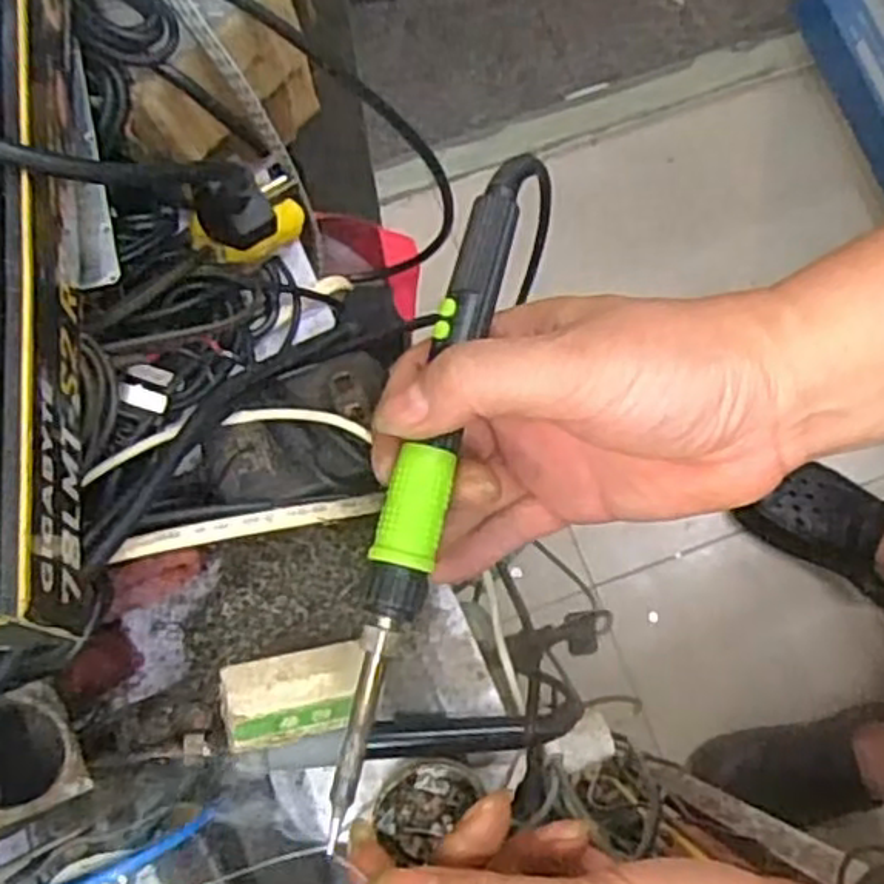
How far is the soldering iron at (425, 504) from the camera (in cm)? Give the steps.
Edges: (542, 160), (327, 849)
Actual size across the view ~ 24.8 cm
Apparent size = sqrt((542 - 327)**2 + (849 - 160)**2) = 722 px
Focal length ~ 950 px
Depth = focal length * actual size / apparent size = 950 * 24.8 / 722 = 32.6 cm
